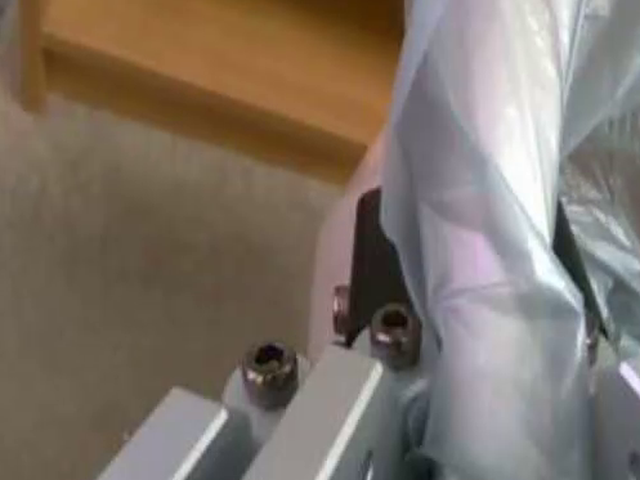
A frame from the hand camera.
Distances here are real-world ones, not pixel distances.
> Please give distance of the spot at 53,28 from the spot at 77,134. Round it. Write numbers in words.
Seven centimetres.
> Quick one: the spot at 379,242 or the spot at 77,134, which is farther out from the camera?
The spot at 77,134.
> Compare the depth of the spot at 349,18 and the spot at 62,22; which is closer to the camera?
The spot at 62,22.
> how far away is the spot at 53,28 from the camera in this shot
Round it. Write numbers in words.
Forty-two centimetres.
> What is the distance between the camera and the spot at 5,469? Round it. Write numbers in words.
Thirty-nine centimetres.
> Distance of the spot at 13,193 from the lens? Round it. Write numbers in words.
Forty-four centimetres.
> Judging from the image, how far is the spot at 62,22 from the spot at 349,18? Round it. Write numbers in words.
Twenty-one centimetres.
